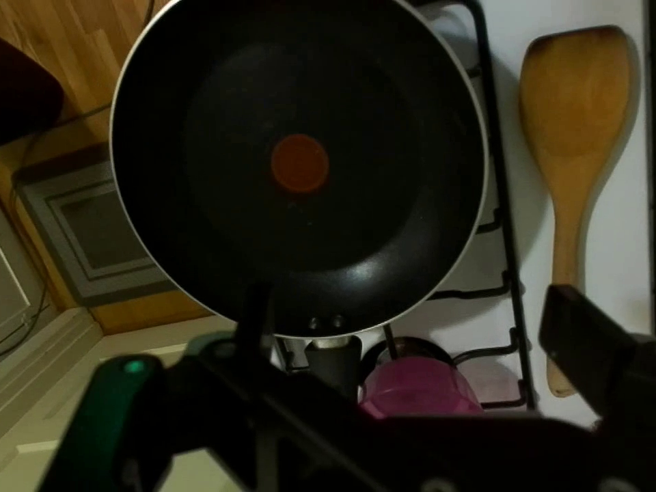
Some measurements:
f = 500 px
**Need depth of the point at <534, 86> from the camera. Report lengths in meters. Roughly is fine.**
Roughly 0.36 m.

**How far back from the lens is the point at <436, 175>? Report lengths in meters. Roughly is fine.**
0.37 m from the camera.

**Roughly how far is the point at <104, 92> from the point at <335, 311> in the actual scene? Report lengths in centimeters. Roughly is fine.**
That's roughly 127 cm.

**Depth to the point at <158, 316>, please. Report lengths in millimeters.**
Approximately 1669 mm.

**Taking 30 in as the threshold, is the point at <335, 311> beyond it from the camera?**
No

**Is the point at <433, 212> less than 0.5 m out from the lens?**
Yes

